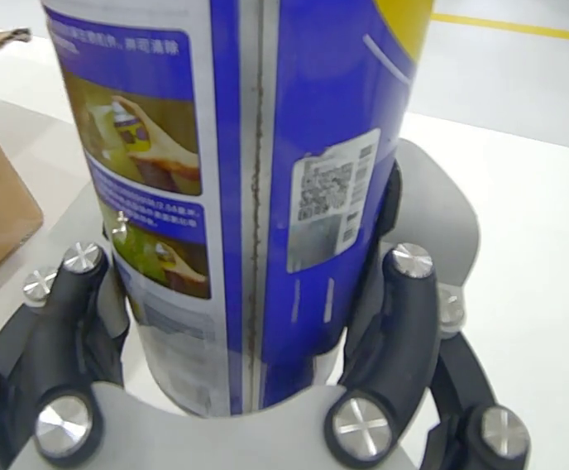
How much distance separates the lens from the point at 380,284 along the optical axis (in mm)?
88

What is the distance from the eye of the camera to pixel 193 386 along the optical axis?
0.340ft

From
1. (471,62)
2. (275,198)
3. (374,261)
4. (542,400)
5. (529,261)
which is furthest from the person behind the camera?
(471,62)

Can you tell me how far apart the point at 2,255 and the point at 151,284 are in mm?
257

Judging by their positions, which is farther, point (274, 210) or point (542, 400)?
point (542, 400)

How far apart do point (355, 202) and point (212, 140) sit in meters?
0.029

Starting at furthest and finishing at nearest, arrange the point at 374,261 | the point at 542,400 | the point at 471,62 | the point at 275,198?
1. the point at 471,62
2. the point at 542,400
3. the point at 374,261
4. the point at 275,198

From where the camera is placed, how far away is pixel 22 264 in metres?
0.274

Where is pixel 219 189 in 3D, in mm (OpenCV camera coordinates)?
(-11, -7, 64)

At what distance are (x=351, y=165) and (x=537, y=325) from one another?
239 millimetres

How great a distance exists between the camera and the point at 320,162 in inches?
2.53

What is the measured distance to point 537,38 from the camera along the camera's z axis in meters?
1.664

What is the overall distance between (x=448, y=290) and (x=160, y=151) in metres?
0.065

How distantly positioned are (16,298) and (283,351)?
24.9cm

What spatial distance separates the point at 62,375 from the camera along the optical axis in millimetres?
68

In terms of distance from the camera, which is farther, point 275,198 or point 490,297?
point 490,297

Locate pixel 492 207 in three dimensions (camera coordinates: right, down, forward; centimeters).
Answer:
(14.8, -2.0, 30.4)

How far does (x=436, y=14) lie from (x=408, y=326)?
2162 mm

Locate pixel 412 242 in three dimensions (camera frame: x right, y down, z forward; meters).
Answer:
(0.026, 0.002, 0.091)

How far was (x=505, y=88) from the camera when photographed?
1441mm

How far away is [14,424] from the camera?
0.233ft

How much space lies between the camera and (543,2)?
1.892 m
